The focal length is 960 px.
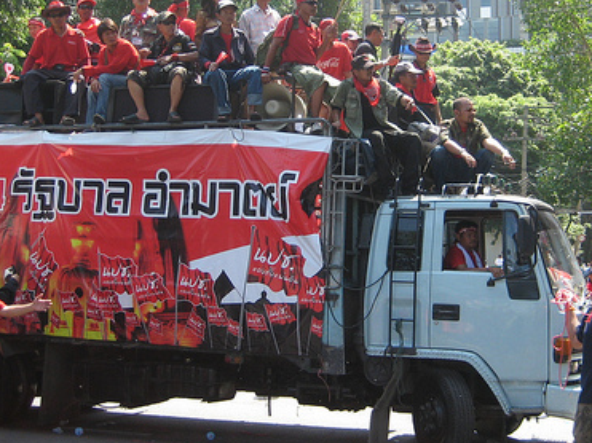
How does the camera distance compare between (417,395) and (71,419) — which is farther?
(71,419)

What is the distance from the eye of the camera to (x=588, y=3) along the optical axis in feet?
110

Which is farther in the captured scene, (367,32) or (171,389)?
(367,32)

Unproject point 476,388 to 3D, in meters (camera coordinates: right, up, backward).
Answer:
(1.63, -1.51, -8.68)

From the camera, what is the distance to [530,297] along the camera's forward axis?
819cm

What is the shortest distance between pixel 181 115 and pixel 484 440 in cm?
442

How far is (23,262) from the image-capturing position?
32.3 feet

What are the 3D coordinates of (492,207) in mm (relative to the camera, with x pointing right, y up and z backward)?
(1744, 120, -8446)

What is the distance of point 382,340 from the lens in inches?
339

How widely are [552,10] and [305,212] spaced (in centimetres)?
2782

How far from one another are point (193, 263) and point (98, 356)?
5.80 ft

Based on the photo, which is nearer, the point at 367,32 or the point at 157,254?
the point at 157,254

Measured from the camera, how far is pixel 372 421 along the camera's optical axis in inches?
347

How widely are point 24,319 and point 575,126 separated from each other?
25.1 metres

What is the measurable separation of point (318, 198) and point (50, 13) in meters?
4.12

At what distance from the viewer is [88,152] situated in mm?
9605

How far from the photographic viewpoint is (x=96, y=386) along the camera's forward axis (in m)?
9.92

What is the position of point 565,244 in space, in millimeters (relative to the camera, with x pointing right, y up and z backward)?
(2536, -219, -8931)

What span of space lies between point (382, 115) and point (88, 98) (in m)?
3.22

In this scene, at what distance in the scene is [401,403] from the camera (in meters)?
9.01

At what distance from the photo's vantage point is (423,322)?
27.8ft
